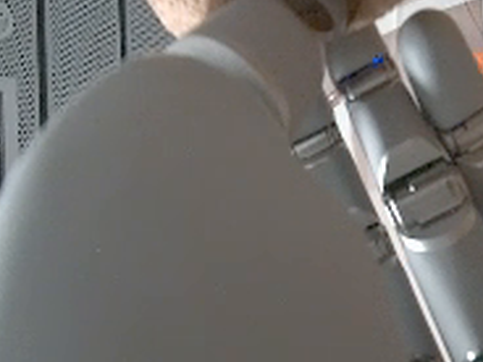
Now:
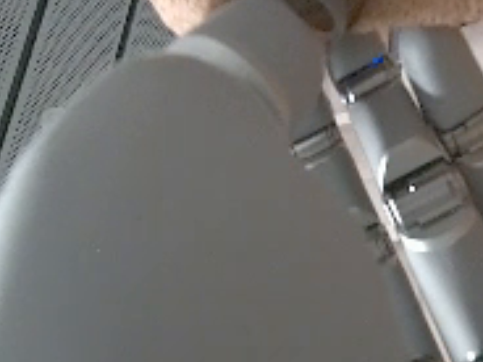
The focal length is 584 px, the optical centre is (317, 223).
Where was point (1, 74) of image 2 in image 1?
out of view
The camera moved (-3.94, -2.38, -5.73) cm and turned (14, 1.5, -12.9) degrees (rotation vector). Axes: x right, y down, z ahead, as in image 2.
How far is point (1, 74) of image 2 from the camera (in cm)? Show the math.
In image 1: out of view, so can't triangulate
Depth ≈ 119.7 cm
